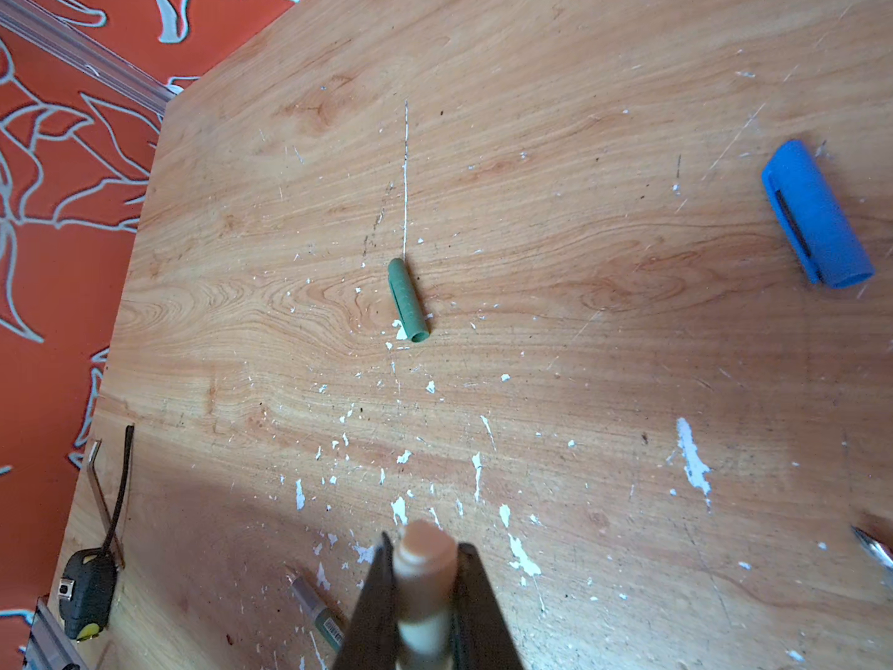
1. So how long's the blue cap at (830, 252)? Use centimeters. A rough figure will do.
About 6 cm.
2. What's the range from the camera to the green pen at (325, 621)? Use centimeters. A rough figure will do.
About 26 cm.
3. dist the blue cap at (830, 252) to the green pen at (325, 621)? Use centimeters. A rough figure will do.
About 31 cm.
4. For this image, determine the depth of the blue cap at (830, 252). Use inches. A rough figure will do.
About 6 in.
